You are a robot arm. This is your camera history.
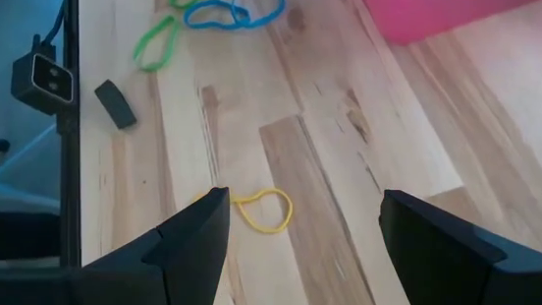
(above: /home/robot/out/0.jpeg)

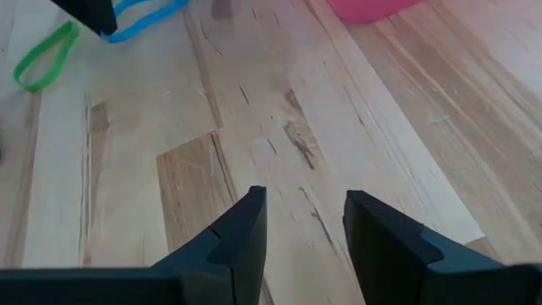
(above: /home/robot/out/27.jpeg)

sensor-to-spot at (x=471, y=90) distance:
14.8 cm.
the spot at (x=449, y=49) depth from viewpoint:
16.1 cm.
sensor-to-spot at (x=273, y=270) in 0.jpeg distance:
23.8 cm.
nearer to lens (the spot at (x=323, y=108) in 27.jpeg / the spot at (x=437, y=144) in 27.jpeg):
The spot at (x=437, y=144) in 27.jpeg.
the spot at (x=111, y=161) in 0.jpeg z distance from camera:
31.0 cm.
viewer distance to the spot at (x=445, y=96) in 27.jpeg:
15.0 cm.
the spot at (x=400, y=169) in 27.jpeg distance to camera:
14.1 cm.
